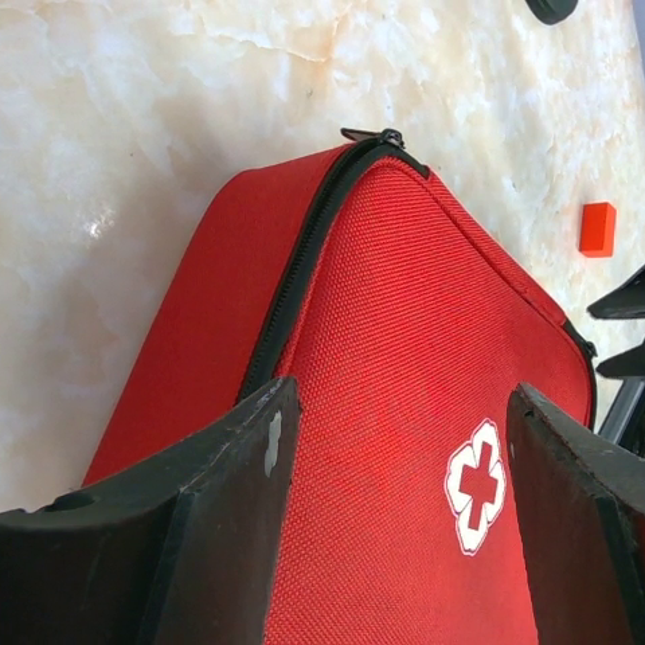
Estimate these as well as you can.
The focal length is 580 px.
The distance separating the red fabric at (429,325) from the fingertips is 92 millimeters.
